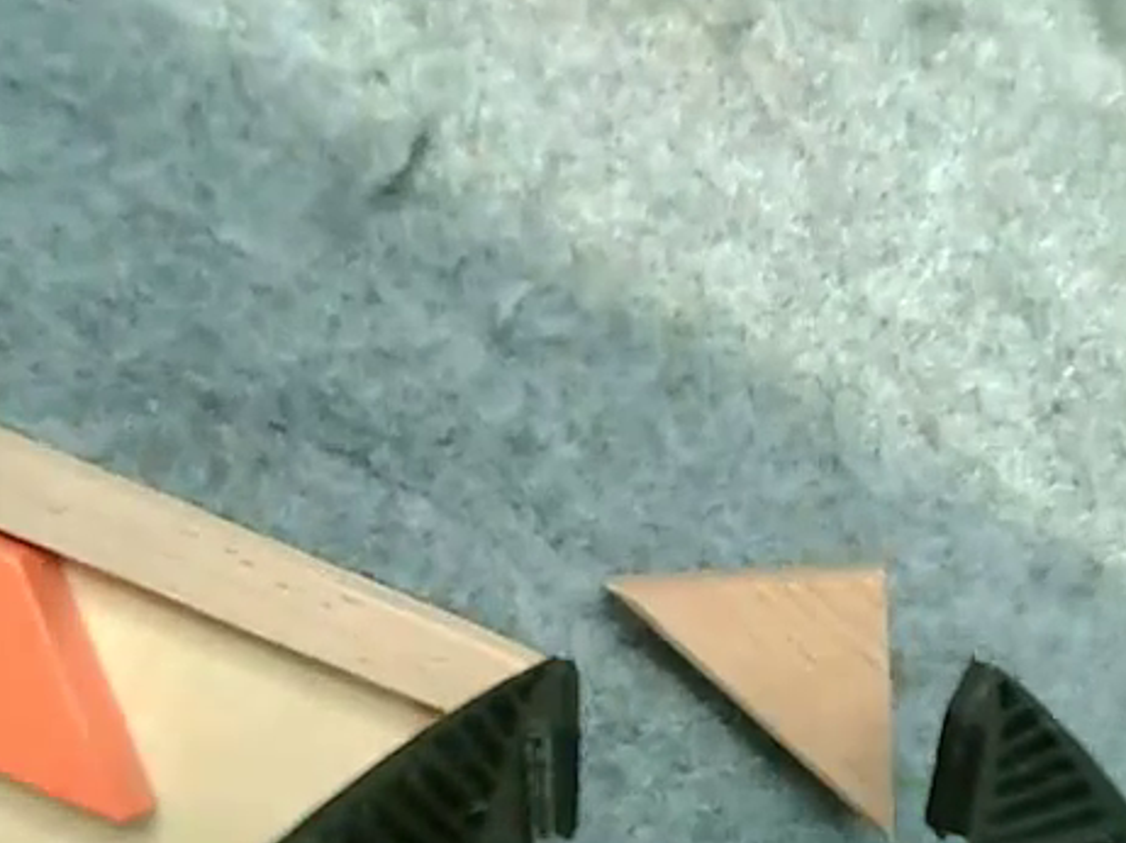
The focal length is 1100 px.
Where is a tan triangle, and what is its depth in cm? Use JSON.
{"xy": [795, 659], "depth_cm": 13.6}
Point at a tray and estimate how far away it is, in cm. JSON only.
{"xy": [213, 566], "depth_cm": 13.3}
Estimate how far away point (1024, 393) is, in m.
0.146
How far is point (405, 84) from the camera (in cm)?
13.9
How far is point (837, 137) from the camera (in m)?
0.143
